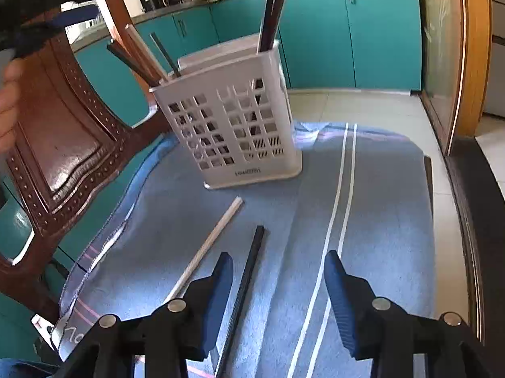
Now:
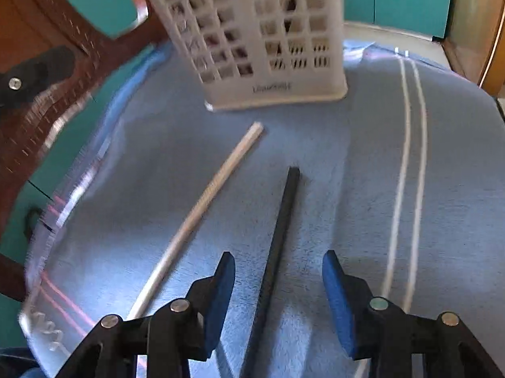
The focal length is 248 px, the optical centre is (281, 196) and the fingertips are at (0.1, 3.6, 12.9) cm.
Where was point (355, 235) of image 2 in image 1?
[297, 265]
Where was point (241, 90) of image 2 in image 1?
[227, 174]
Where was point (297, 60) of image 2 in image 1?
[260, 152]
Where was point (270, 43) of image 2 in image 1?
[242, 142]
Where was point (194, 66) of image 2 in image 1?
[194, 157]
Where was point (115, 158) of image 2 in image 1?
[138, 221]
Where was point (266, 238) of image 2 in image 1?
[241, 270]
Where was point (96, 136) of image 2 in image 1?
[121, 203]
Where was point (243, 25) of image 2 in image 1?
[224, 132]
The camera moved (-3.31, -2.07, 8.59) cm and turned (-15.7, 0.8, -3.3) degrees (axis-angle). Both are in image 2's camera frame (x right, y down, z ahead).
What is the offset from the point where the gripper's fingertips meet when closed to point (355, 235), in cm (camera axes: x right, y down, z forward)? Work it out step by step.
Same point in image 1: (297, 265)
Lens distortion: small
Corrected for the turn = (297, 265) rotated by (15.7, -0.8, 3.3) degrees = (291, 196)
Disparity in x = 291 - 355 = -64 px
Pixels from centre = 291 - 281 = 10 px
Depth = (focal length * move right - pixels from centre * move ahead) / disparity = (248 * (-3.31) - 10 * 8.59) / (-64) = (-820.88 - 85.9) / (-64) = -906.78 / (-64) = 14.2 cm
Right of the camera ≈ 4.4 cm
Down from the camera ≈ 2.4 cm
Offset = (right, down, depth) - fingertips = (4.4, 2.4, 14.2) - (0.1, 3.6, 12.9) = (4.3, -1.2, 1.3) cm
Would the fingertips close on that exact spot? no
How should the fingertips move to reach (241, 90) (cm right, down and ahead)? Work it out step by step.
Same point in image 1: (227, 174)
Lens distortion: too large to triangulate
Depth by eye ≈ 19.9 cm
Right of the camera ≈ -3.5 cm
Down from the camera ≈ -9.1 cm
Offset = (right, down, depth) - fingertips = (-3.5, -9.1, 19.9) - (0.1, 3.6, 12.9) = (-3.6, -12.7, 7.0) cm
Would the fingertips close on that exact spot? no
